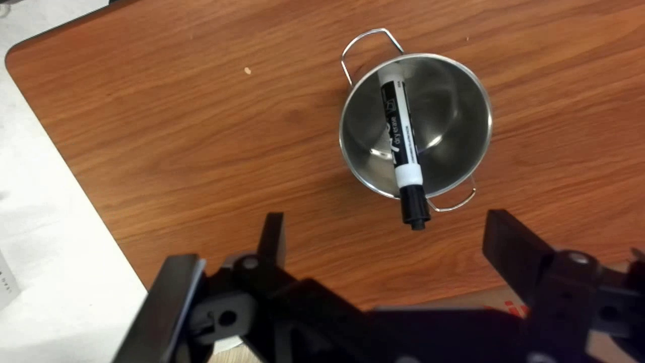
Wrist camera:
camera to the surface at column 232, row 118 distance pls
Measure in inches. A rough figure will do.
12
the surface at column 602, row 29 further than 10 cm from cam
Yep.
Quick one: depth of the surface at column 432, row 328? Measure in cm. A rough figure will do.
9
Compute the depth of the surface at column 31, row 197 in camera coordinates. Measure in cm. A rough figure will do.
122
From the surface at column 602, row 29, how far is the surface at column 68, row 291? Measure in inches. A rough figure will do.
66
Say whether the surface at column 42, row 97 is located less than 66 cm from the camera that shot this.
Yep.
